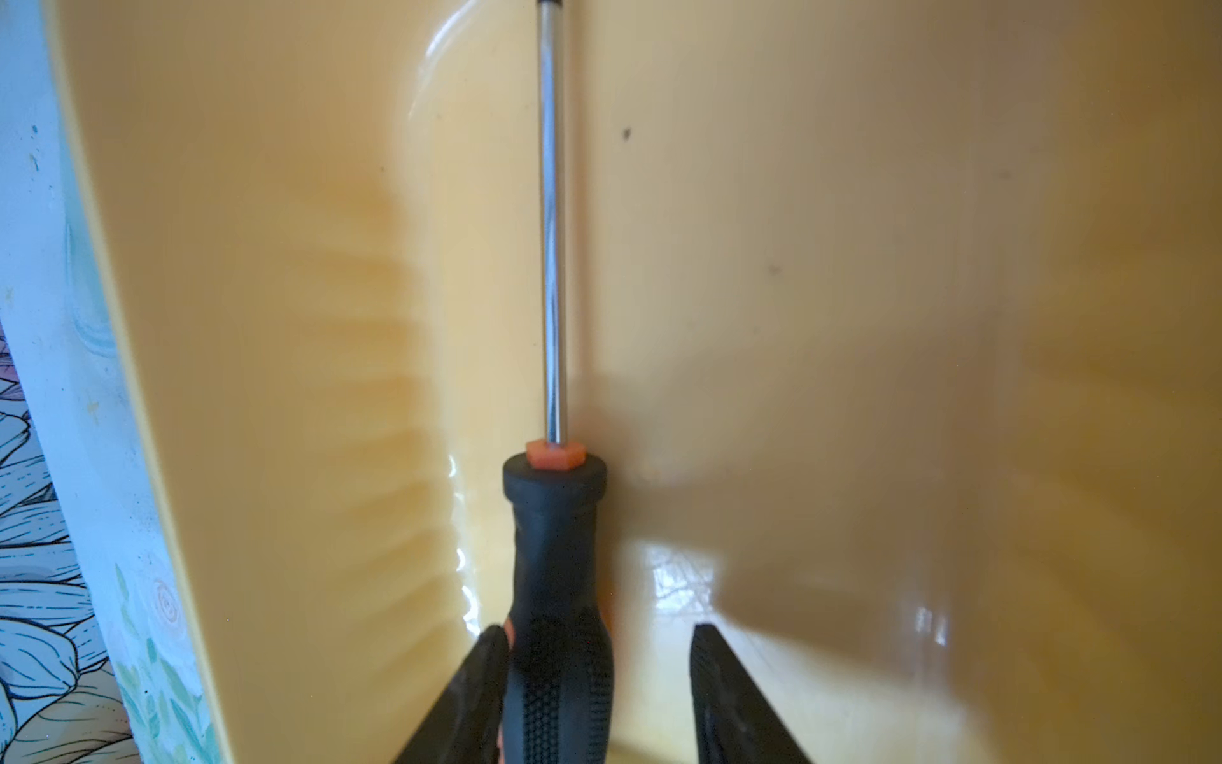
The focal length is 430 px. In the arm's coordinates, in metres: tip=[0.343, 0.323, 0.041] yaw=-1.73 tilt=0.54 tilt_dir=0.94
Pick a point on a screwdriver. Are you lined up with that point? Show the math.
Screwdriver: pixel (557, 688)
Where the gripper would land: (646, 567)
Offset right in the image: about -0.007 m
Offset up in the image: about -0.011 m
Image right, in the arm's axes = (cos(yaw), sin(yaw)) = (cos(-1.73), sin(-1.73)) = (-0.159, -0.987)
Image up, in the arm's axes = (-sin(yaw), cos(yaw)) = (0.987, -0.159)
Move = offset right * image right + offset up * image up = -0.007 * (-0.159, -0.987) + (-0.011) * (0.987, -0.159) = (-0.010, 0.009) m
New position = tip + move = (0.343, 0.323) + (-0.010, 0.009) = (0.333, 0.332) m
Distance to move = sqrt((-0.010)^2 + 0.009^2) = 0.013 m
Lined up (within 0.02 m)? 0.013 < 0.02, so yes
